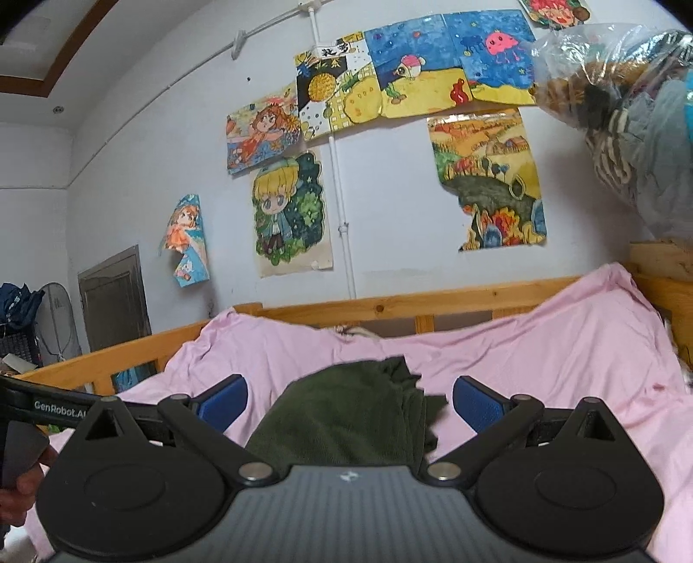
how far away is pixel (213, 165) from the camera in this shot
Roughly 104.4 centimeters.
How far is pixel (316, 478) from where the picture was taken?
Roughly 5.4 centimeters from the viewpoint.
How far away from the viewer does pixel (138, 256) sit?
Roughly 128.7 centimeters.
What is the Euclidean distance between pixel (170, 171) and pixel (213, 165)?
~27.9 centimeters
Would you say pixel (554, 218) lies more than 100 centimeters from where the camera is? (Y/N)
N
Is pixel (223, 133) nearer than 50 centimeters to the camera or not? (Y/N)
N
